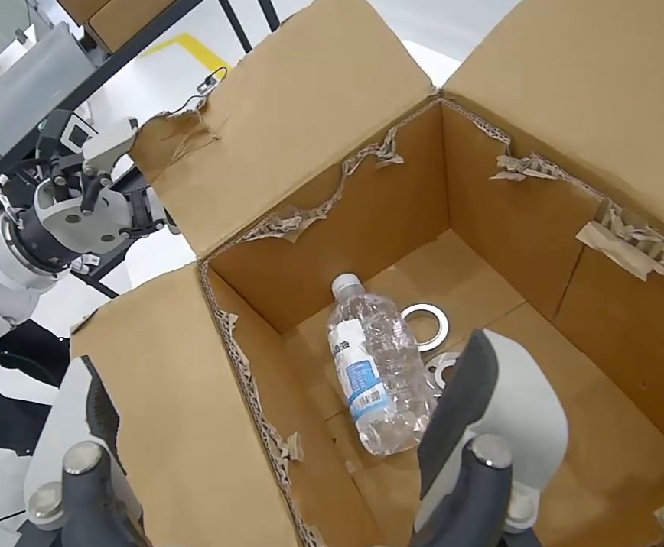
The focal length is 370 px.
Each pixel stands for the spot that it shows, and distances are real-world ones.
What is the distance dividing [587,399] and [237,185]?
33.0 cm

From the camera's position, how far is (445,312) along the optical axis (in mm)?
377

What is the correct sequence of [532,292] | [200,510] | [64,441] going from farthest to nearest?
[532,292] → [200,510] → [64,441]

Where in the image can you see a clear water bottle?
[378, 373]

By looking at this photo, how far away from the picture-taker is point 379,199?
13.88 inches

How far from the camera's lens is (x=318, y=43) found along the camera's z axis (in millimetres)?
332

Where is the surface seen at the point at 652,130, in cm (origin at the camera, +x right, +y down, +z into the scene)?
(17.1, -7.6, 21.4)

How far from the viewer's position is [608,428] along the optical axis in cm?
28.3

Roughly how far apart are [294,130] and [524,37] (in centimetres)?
17.7

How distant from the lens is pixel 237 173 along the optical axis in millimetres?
315

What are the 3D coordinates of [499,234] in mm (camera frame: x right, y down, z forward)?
(145, -30, 346)

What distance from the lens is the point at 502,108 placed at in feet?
0.90

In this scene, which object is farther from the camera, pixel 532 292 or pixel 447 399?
pixel 532 292

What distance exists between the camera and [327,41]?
33.1 centimetres

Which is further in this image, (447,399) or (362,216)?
(362,216)

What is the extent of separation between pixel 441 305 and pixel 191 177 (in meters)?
0.27

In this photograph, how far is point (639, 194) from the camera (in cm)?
20.7

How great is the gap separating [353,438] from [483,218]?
0.23 metres
